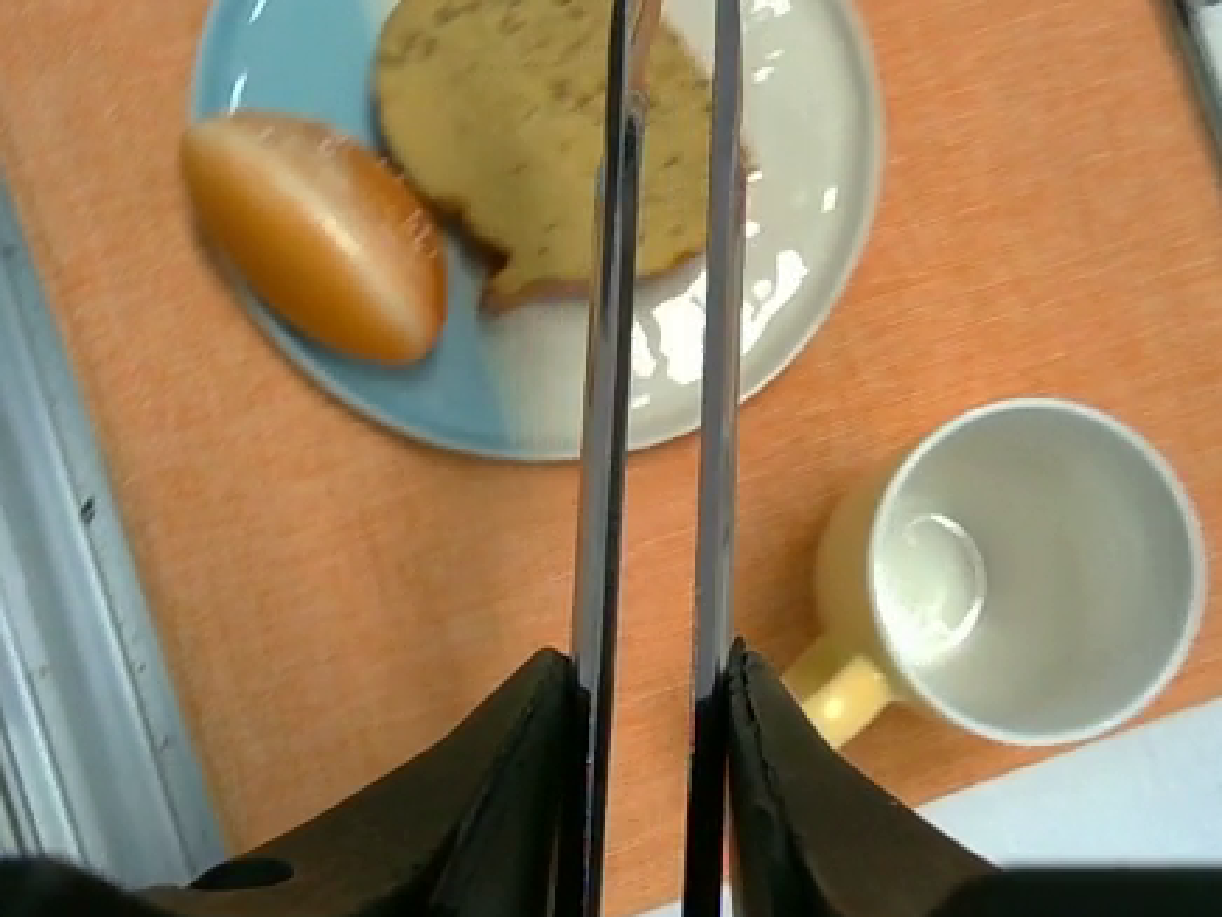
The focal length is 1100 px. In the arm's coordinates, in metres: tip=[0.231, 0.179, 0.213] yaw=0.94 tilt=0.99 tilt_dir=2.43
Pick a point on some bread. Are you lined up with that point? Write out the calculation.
Bread: at (491, 49)
Spot straight below the gripper: (599, 667)
Error right in the image ≈ -0.037 m
Error up in the image ≈ 0.179 m
Image right, in the arm's axes = (cos(yaw), sin(yaw)) = (cos(0.94), sin(0.94)) = (0.590, 0.808)
Image up, in the arm's axes = (-sin(yaw), cos(yaw)) = (-0.808, 0.590)
Move = error right * image right + error up * image up = -0.037 * (0.590, 0.808) + 0.179 * (-0.808, 0.590) = (-0.166, 0.076) m
Goal = tip + move = (0.231, 0.179) + (-0.166, 0.076) = (0.065, 0.255) m
Length of the move = sqrt((-0.166)^2 + 0.076^2) = 0.183 m
Lined up (within 0.02 m)? 0.183 >= 0.02, so no
